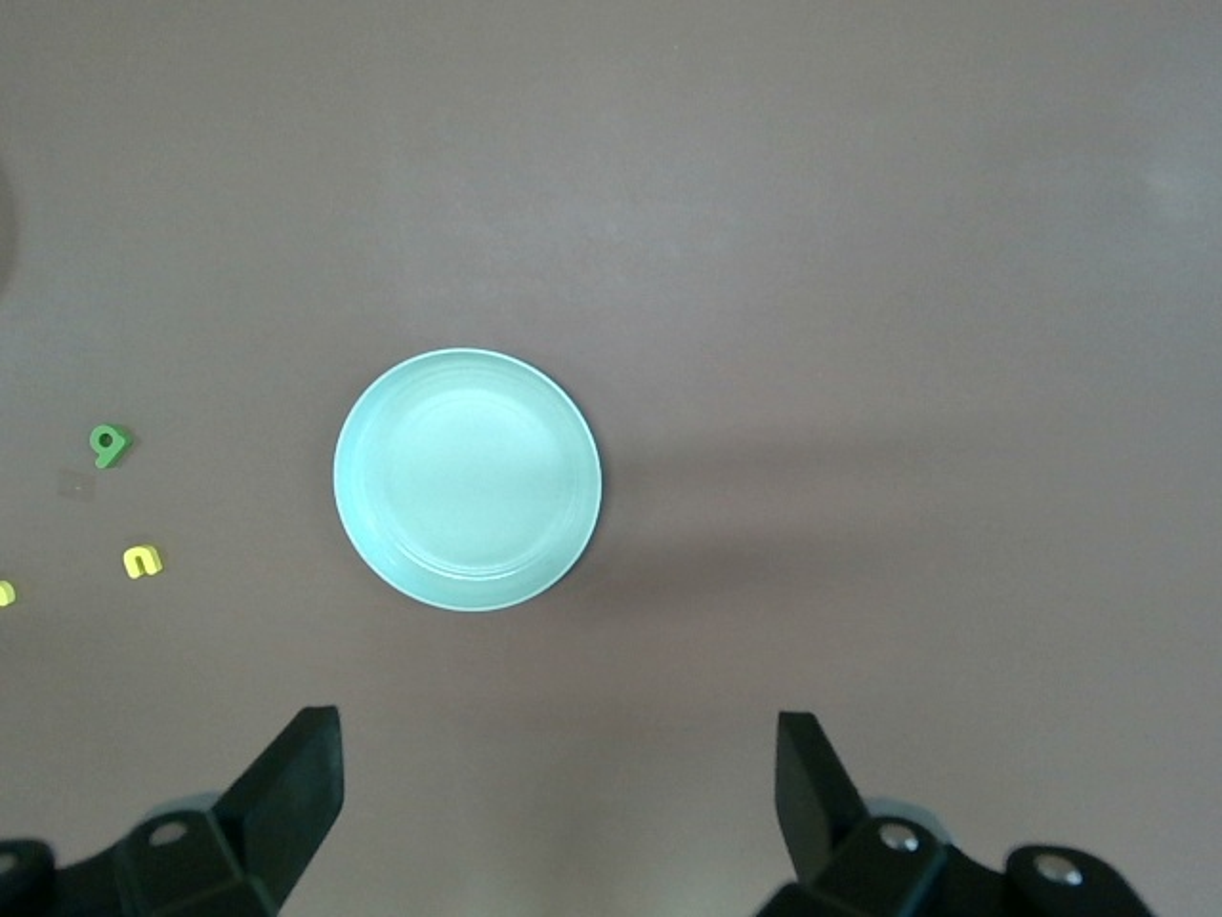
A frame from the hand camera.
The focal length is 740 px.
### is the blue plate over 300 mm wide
No

